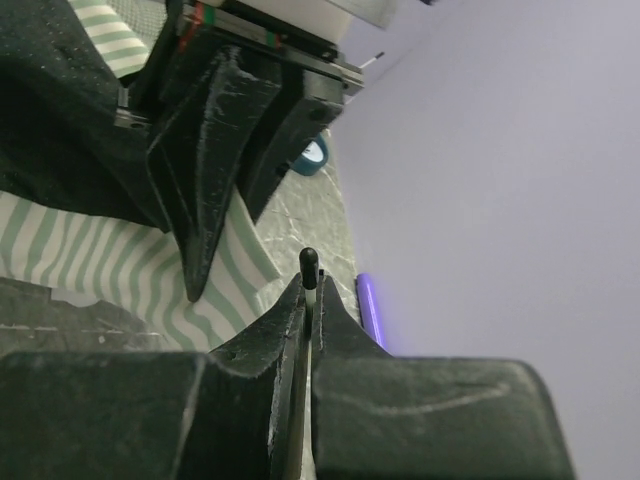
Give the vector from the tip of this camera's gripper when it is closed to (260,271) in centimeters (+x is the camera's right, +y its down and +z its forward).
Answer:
(-2.5, -0.4, 2.8)

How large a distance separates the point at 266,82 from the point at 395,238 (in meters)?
0.63

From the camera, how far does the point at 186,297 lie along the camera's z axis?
214 millimetres

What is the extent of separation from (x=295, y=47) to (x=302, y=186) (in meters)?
0.58

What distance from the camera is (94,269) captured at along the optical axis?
0.819 ft

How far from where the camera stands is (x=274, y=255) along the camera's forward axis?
607 millimetres

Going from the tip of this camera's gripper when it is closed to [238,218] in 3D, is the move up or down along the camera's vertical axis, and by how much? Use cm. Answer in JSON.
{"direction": "up", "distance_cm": 2.7}

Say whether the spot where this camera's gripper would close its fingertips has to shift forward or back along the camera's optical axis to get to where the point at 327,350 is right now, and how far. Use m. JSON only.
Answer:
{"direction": "back", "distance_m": 0.068}

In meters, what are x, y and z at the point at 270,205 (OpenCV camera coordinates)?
(-0.093, -0.054, 0.646)

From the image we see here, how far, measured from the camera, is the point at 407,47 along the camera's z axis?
32.40 inches

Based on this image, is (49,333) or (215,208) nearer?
(215,208)

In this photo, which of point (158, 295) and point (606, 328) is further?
point (606, 328)

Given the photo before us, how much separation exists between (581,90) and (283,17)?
0.58m

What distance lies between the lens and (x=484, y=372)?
33 mm

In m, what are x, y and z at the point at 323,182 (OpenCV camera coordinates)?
(-0.007, -0.109, 0.771)

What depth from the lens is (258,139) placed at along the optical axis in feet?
0.53

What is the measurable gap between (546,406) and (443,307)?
0.64 metres

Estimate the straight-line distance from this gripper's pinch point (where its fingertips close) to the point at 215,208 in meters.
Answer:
0.06

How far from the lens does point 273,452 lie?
0.07 metres

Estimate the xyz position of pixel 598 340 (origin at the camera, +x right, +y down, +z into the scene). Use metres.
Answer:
(0.334, 0.126, 0.480)

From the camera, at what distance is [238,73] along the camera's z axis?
0.13 metres

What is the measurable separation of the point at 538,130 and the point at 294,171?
40.5 cm

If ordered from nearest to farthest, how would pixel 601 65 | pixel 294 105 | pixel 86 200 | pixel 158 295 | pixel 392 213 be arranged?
1. pixel 294 105
2. pixel 158 295
3. pixel 86 200
4. pixel 601 65
5. pixel 392 213

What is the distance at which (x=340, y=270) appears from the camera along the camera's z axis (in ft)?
2.29

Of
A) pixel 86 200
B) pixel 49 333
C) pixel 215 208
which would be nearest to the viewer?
pixel 215 208

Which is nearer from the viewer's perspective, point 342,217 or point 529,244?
point 529,244

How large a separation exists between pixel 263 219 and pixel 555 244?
0.43 metres
